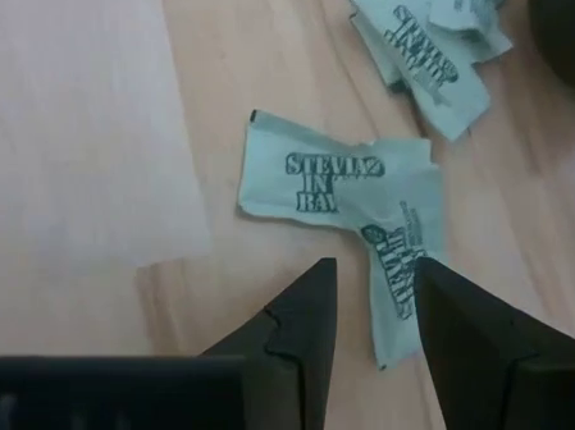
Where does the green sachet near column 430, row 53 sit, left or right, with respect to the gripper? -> right
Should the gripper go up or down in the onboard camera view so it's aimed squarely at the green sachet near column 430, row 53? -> up
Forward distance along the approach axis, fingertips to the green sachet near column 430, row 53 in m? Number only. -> 0.066
